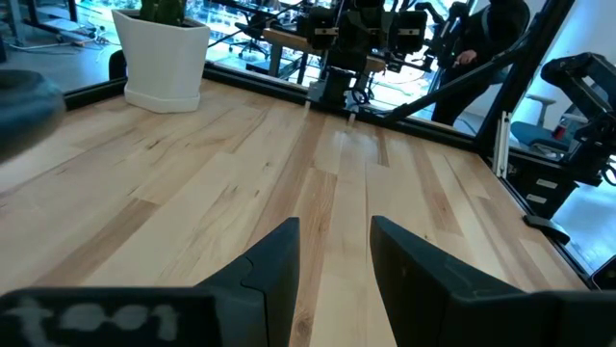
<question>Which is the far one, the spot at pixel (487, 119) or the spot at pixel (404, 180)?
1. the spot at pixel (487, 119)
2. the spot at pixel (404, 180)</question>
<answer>1.</answer>
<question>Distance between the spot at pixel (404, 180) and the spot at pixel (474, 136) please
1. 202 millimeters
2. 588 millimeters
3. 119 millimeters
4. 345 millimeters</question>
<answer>4.</answer>
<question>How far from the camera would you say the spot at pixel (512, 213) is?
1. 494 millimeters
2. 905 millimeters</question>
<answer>1.</answer>
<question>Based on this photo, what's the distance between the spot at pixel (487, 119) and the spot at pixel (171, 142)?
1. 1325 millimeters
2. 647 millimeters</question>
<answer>2.</answer>
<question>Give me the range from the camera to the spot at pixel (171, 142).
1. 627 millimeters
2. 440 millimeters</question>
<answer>2.</answer>
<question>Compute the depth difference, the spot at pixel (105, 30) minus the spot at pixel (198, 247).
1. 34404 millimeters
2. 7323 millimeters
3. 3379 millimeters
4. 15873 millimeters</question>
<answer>3.</answer>
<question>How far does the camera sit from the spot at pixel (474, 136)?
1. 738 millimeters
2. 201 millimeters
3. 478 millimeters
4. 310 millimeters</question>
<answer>1.</answer>
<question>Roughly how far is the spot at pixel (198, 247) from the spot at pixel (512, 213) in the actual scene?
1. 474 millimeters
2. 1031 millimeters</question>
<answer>1.</answer>
